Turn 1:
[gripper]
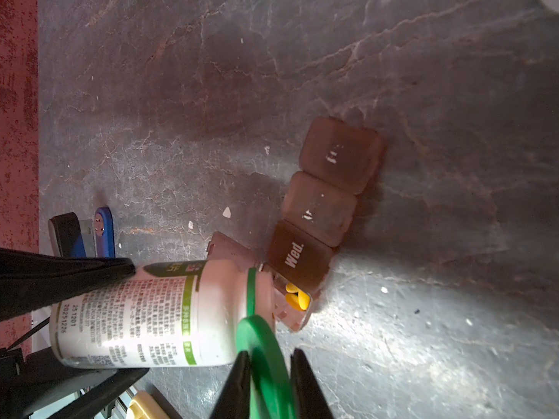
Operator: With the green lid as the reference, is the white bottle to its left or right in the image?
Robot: left
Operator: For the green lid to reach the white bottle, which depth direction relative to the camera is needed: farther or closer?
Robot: farther
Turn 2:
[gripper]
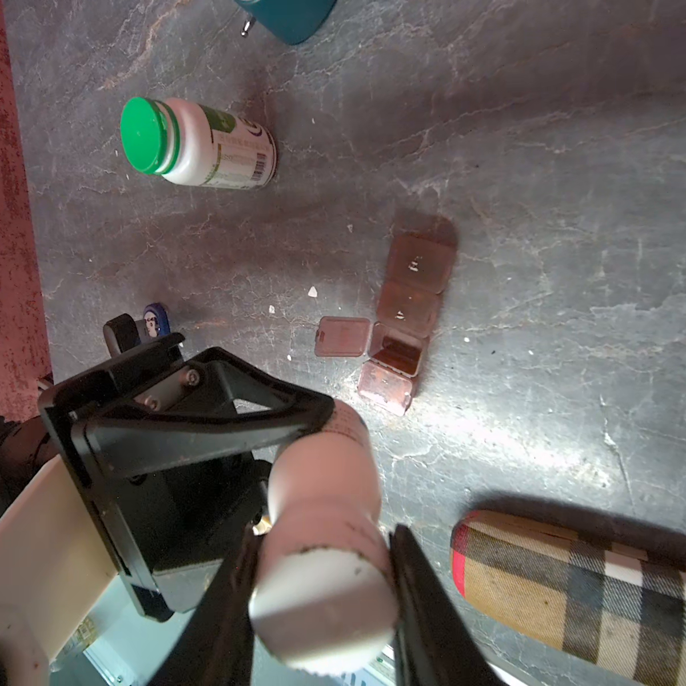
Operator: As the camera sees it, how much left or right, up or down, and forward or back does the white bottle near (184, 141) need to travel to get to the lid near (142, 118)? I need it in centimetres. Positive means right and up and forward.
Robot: [-2.2, 0.9, -1.0]
